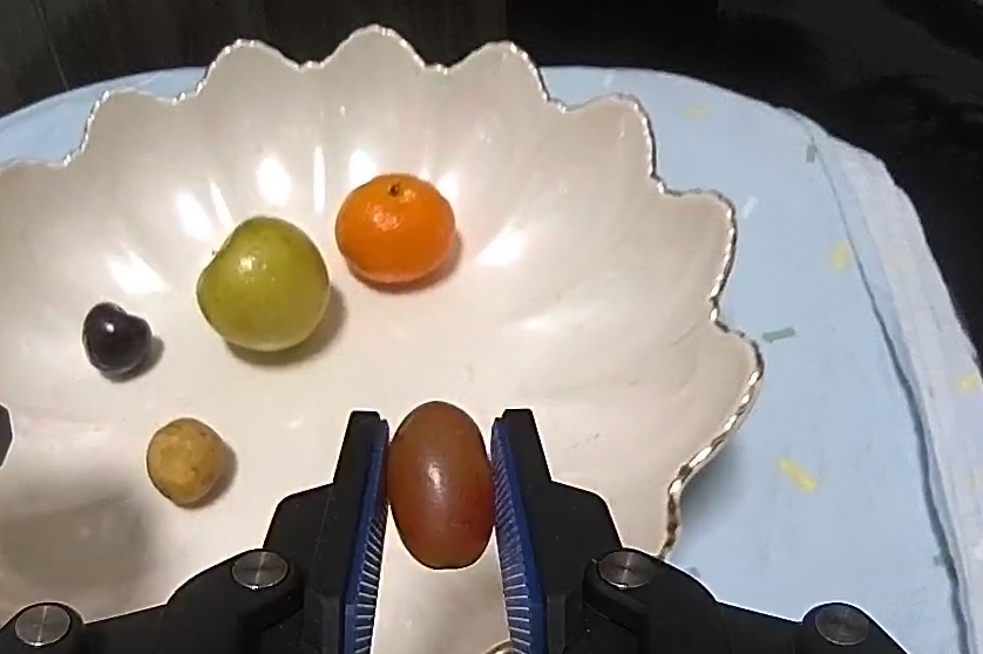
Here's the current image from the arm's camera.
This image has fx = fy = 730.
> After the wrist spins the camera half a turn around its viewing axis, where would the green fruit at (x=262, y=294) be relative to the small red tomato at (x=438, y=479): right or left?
Right.
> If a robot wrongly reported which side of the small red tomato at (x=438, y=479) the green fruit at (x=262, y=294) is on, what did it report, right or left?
Right.
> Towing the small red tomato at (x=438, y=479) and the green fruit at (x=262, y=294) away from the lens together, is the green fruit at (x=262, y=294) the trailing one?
No.
